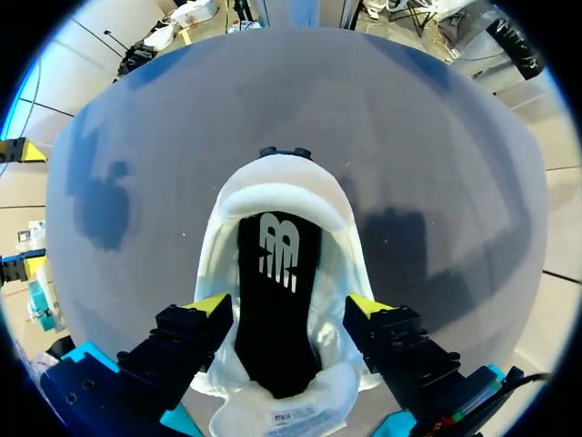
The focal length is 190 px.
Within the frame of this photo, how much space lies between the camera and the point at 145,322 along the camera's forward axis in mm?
197

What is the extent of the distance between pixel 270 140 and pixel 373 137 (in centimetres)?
10.5

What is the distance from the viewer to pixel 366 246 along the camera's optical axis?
17.6 cm

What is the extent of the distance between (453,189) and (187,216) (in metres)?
0.308

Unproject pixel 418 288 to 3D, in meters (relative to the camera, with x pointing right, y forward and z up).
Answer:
(0.147, 0.174, -0.074)

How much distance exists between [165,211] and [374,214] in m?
0.223

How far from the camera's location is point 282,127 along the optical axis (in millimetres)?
176

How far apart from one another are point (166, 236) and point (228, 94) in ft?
0.584

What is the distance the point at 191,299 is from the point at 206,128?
0.637ft

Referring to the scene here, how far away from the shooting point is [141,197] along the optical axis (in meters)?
0.189

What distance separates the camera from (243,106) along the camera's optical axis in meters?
0.177

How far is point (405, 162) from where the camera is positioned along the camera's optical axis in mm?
170

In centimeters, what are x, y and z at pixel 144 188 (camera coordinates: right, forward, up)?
(-18.2, 18.8, 4.3)

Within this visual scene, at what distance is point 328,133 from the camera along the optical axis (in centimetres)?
17.4

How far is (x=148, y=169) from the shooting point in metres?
0.187

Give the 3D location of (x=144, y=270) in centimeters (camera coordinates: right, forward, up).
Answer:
(-18.9, 19.3, -6.2)

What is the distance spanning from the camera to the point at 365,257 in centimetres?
17.7

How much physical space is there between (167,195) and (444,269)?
0.336 m
